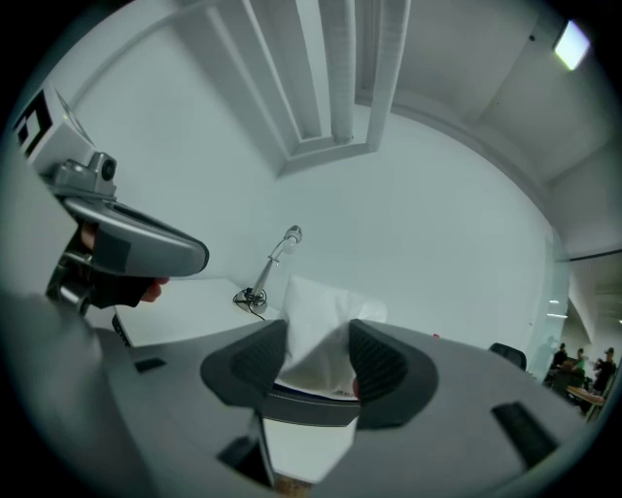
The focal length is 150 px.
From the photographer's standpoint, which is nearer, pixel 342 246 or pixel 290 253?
pixel 290 253

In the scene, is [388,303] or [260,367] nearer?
[260,367]

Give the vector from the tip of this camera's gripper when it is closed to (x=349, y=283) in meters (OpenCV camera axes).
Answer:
(0.182, 0.120, 0.587)

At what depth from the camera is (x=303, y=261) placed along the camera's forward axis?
0.75m

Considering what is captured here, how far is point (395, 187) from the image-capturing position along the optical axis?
73.2 centimetres

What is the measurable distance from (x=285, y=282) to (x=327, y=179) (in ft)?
2.07

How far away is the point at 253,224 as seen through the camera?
0.84 metres

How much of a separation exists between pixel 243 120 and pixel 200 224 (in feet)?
1.65

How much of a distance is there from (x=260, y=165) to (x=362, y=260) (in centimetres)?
73.3

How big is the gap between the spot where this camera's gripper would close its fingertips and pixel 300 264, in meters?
0.65

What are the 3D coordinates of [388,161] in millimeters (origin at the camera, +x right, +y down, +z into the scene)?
(455, -525, 765)

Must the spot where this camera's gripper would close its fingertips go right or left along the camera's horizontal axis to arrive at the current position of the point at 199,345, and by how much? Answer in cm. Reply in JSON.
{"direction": "left", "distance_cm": 4.8}

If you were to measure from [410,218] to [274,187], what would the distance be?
81.2 cm

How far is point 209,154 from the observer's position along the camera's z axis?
449 mm

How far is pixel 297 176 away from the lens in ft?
2.79

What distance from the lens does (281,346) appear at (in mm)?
99

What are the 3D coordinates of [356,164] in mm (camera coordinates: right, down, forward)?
(257, -500, 798)

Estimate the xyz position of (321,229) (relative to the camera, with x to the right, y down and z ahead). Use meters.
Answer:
(0.040, -0.099, 0.766)

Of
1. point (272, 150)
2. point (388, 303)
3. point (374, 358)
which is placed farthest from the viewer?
point (272, 150)

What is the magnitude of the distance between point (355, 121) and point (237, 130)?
33.14 inches

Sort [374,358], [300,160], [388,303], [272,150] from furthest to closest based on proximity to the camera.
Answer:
[300,160] > [272,150] > [388,303] > [374,358]

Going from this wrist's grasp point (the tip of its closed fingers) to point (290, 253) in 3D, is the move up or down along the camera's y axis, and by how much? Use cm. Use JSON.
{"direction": "up", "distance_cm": 3.6}

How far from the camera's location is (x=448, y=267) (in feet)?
2.00

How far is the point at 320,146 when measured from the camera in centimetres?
86.9

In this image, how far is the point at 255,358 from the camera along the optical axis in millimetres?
67

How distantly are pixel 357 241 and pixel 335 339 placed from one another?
25.83 inches
